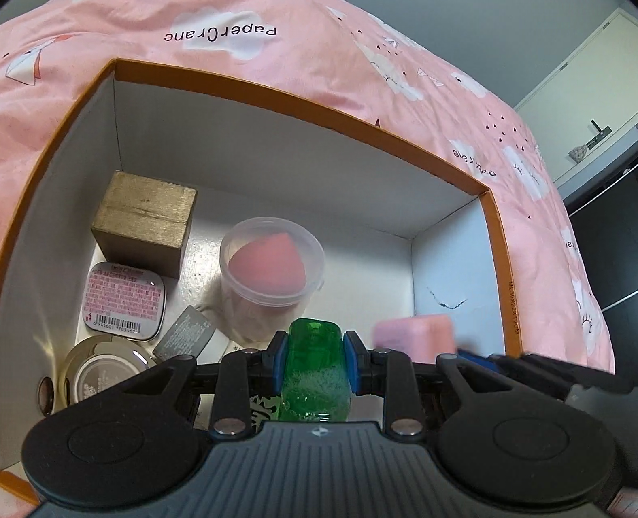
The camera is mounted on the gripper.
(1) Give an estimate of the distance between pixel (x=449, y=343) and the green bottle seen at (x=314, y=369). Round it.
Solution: 9 centimetres
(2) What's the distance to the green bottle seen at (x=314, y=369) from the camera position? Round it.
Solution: 13 centimetres
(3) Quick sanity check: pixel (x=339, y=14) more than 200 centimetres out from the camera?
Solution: no
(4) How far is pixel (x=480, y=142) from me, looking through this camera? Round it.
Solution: 67 centimetres
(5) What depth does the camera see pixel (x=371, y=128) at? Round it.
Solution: 18 centimetres
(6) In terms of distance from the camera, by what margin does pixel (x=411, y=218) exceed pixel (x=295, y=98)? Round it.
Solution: 12 centimetres
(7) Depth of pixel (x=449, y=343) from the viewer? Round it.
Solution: 16 centimetres
